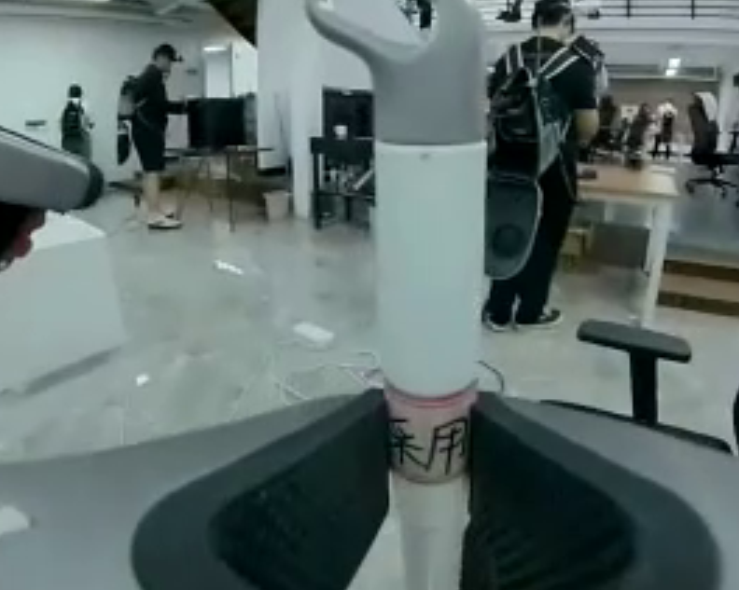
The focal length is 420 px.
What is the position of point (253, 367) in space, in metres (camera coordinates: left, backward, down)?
(0.515, -1.929, 0.330)

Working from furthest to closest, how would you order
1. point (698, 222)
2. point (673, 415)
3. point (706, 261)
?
1. point (698, 222)
2. point (706, 261)
3. point (673, 415)

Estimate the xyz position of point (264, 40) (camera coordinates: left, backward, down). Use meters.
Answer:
(1.273, -4.140, -2.758)

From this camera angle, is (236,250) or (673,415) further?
(236,250)

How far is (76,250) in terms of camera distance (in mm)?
1771

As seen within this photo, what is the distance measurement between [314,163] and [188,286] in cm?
162.0

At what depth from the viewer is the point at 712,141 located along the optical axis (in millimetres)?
3562

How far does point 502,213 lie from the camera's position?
5.540 feet

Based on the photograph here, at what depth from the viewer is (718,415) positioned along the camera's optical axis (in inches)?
53.39

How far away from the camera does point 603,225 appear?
2799mm

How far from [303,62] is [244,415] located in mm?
3421

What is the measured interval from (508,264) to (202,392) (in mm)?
1377

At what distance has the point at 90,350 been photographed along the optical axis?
194.5 cm

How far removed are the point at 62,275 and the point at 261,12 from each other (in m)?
3.748

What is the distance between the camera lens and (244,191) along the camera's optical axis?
15.817 feet

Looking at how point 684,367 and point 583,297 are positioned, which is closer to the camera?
point 684,367

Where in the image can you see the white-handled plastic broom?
(429, 278)

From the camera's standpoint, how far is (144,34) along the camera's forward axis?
4.771 metres
